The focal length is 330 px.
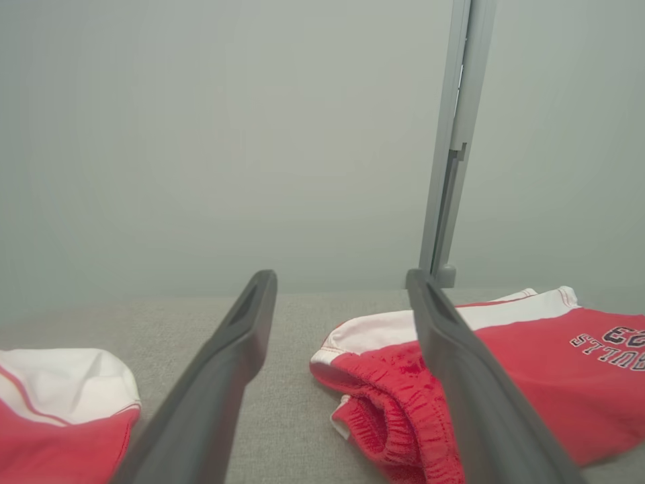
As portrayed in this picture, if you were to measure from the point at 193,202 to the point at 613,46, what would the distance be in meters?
0.800

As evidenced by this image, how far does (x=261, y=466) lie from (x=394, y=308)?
0.688 ft

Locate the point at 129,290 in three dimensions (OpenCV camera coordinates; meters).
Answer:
(-0.382, 0.096, 0.672)

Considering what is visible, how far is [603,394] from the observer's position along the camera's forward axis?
16.5cm

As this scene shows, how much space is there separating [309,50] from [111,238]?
0.484m

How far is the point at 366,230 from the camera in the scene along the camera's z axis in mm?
654

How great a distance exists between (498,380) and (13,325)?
0.464 meters

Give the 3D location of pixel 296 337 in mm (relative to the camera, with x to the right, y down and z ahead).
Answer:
(-23, 89, 303)

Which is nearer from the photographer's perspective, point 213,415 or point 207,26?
point 213,415

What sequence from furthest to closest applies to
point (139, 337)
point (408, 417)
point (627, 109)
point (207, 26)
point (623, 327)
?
point (627, 109), point (207, 26), point (139, 337), point (623, 327), point (408, 417)

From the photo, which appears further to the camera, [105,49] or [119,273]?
[119,273]

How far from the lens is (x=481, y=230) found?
2.223ft

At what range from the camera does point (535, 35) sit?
53.5cm

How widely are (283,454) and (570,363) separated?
211mm

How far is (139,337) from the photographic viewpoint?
31.5cm

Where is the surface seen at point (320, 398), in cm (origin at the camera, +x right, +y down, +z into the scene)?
(-0.2, 11.4, 23.4)

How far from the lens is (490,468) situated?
51mm

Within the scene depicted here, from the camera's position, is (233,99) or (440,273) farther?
(440,273)

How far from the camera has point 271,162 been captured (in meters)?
0.593

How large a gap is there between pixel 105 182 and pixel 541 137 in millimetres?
797

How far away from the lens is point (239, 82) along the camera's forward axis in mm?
543

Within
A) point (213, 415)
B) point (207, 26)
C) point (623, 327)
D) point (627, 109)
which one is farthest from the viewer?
point (627, 109)

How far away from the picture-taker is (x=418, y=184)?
24.58 inches
